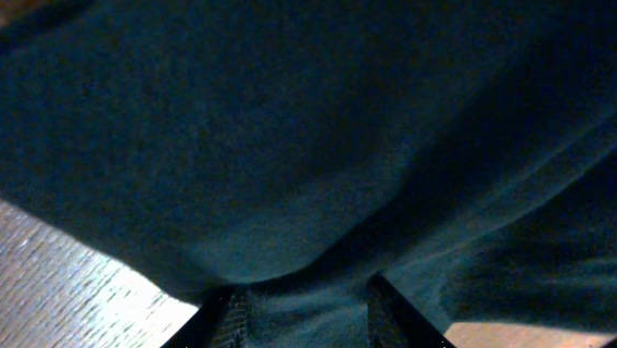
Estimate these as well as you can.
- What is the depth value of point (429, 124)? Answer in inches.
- 3.5 inches
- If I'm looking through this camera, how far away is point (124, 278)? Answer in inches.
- 3.4 inches
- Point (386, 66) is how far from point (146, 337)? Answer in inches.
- 3.9 inches
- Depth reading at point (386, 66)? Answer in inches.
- 3.0 inches
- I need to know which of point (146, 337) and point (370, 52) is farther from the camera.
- point (146, 337)
